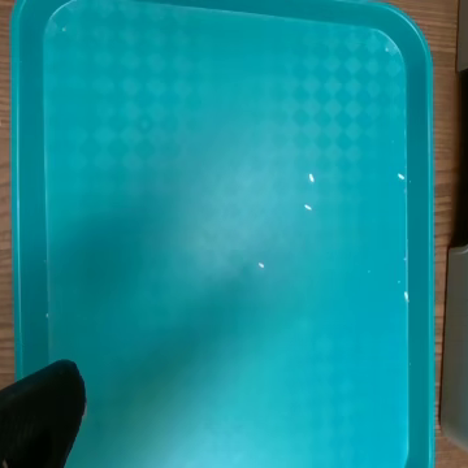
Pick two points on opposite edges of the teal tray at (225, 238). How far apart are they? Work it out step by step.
Physical span: about 30.2 cm
Edge pixels: (13, 234), (433, 234)
Span in pixels = 433 - 13 = 420 px
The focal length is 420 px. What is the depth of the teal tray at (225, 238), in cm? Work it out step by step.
Depth = focal length * physical span / span in pixels = 420 * 30.2 / 420 = 30.2 cm
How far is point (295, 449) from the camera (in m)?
0.328
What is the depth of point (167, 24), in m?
0.301
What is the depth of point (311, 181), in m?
0.328
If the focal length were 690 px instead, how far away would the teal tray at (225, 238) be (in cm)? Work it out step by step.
Depth = focal length * physical span / span in pixels = 690 * 30.2 / 420 = 49.6 cm
